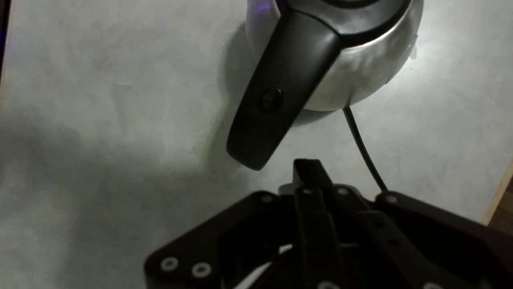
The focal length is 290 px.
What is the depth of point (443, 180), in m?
0.393
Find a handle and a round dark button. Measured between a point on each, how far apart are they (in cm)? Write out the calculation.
Handle: pixel (301, 52), depth ≈ 17.3 cm
Round dark button: pixel (271, 97), depth ≈ 18.0 cm
Difference in the image plane ≈ 3.1 cm
Depth difference = 18.0 - 17.3 = 0.7 cm
Straight-line distance = √(difference in the image plane² + depth difference²) = √(3.1² + 0.7²) = 3.2 cm
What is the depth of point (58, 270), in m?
0.503
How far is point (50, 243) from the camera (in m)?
0.497
